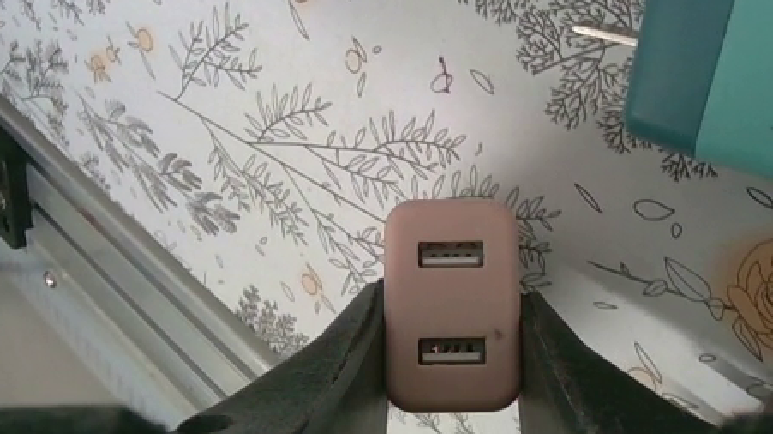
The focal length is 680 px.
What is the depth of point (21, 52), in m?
0.308
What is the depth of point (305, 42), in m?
0.190
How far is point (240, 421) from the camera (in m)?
0.076
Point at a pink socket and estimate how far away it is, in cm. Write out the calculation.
Location: (451, 249)
Opposite edges: (452, 199), (452, 410)
Span in pixels = 410 - 199 = 211 px
True span ≈ 4.0 cm
Distance from the camera = focal length × true span / span in pixels = 680 × 4.0 / 211 = 12.9 cm
